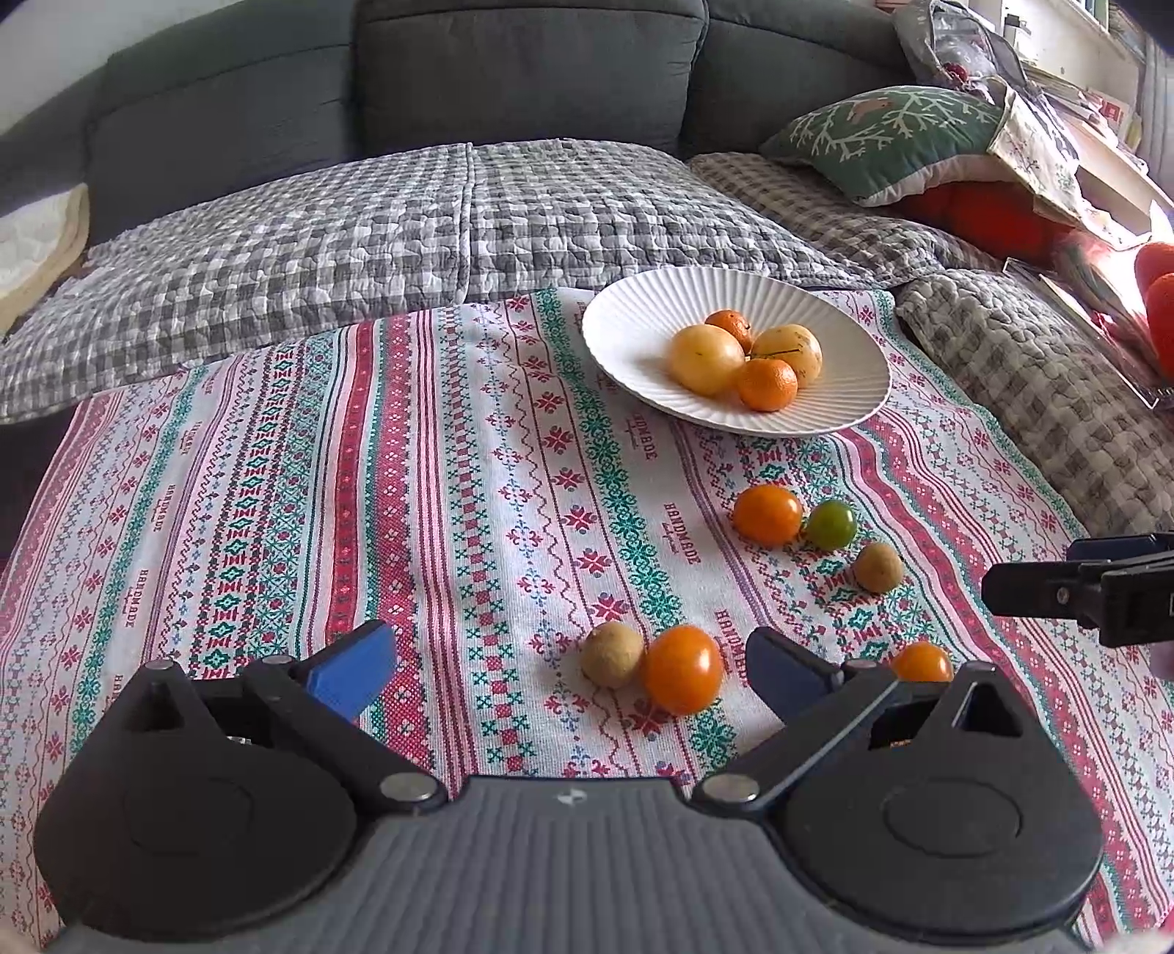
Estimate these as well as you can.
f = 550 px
Input: In a mirror-image copy of the picture, is the small tan fruit near x=609, y=657 farther left than the green tomato near x=829, y=528?
Output: no
Input: To slide the green tomato near x=829, y=528 horizontally in the image until it touches the small tan fruit near x=609, y=657, which way does the green tomato near x=829, y=528 move, left or right?
Output: left
